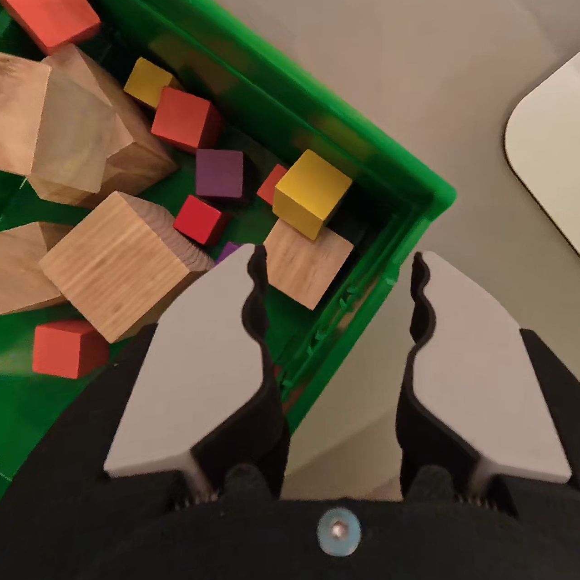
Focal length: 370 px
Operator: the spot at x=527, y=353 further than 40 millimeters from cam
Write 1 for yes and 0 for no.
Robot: 1
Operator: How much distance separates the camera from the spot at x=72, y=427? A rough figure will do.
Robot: 7 centimeters.
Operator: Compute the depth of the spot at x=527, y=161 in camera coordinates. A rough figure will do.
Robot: 19 centimeters.
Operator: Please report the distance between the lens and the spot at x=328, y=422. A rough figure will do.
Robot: 23 centimeters.
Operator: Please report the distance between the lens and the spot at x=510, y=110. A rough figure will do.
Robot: 20 centimeters.
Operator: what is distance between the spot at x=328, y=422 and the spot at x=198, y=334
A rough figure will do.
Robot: 16 centimeters.
